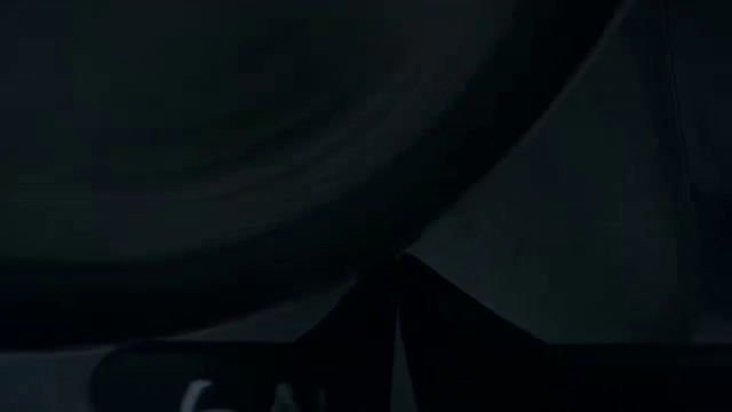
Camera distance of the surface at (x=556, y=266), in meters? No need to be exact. 0.14 meters
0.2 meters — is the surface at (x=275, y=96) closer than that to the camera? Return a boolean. true
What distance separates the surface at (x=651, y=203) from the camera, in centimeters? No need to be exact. 14 centimeters
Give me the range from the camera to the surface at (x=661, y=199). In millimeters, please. 139 millimeters
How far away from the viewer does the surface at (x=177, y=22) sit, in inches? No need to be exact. 4 inches
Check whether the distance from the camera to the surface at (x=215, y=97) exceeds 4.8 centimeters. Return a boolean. true
